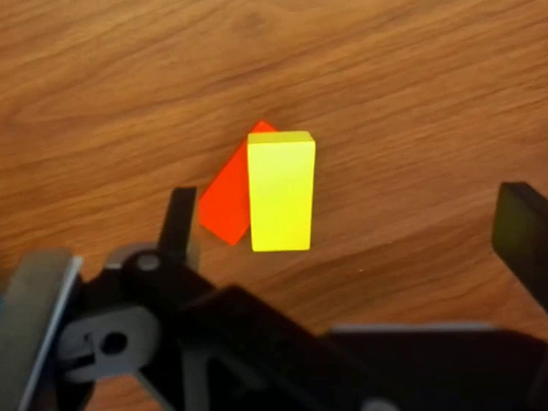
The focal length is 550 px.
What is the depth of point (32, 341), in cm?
8.9
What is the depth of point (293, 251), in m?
0.30
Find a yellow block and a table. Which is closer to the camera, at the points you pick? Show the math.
Yellow block: at (281, 196), depth ≈ 25.2 cm
Table: at (426, 74), depth ≈ 28.1 cm
Depths: 25.2 < 28.1
Answer: yellow block
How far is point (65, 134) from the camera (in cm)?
29.1
